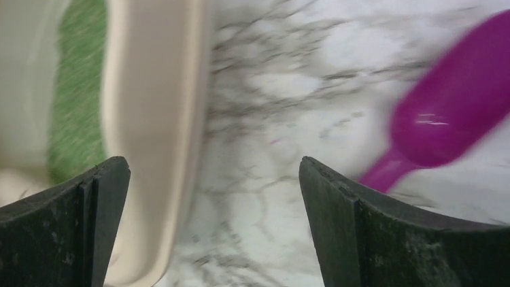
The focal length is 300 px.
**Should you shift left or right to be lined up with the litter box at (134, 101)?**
With respect to the fingers, the litter box at (134, 101) is located on the left.

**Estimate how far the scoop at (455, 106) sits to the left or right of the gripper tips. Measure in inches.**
I need to move sideways to line up with the scoop at (455, 106), and the move is 6.7 inches right.

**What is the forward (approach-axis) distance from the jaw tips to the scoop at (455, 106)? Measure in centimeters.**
The approach depth from the fingertips to the scoop at (455, 106) is about 6.3 centimeters.

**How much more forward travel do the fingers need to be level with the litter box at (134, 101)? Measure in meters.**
To be level with the litter box at (134, 101), the gripper must still advance 0.073 meters.

